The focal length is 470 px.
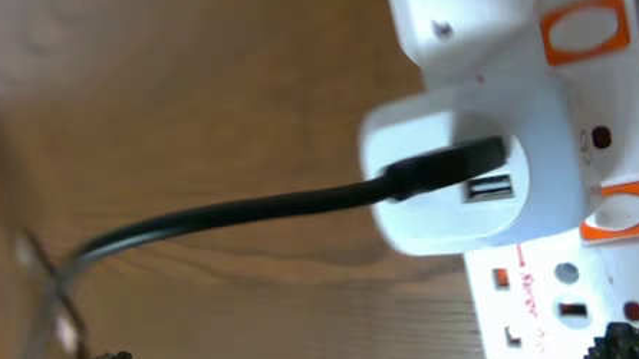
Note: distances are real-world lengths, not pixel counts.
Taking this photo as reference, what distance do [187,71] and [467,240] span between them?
233 mm

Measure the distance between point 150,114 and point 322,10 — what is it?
18.1cm

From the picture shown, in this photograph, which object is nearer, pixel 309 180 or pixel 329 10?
pixel 329 10

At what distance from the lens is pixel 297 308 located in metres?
0.284

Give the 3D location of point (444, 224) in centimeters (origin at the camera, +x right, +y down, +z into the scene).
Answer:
(3.8, 1.4, 14.0)

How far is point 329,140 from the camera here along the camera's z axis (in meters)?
0.239

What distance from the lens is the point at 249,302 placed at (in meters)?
0.319

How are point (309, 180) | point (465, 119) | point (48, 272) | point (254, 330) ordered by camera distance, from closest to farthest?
1. point (465, 119)
2. point (309, 180)
3. point (254, 330)
4. point (48, 272)

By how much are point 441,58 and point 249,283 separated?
0.211 meters

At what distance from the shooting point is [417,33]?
6.40 inches

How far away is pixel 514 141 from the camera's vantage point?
0.117m

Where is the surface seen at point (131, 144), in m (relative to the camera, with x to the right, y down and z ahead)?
(-0.149, -0.027, 0.381)

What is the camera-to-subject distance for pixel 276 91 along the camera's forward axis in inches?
10.13

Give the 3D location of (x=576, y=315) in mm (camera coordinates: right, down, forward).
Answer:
(84, 44, 145)

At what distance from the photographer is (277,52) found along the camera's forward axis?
25.1cm

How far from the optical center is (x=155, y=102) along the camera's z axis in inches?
13.47

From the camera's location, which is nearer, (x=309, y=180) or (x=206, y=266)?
(x=309, y=180)

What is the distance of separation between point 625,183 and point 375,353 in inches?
6.31

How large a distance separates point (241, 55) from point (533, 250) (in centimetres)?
19.0

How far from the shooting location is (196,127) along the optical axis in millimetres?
316

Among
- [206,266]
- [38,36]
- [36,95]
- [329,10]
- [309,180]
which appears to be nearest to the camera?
[329,10]

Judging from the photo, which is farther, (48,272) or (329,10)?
(48,272)
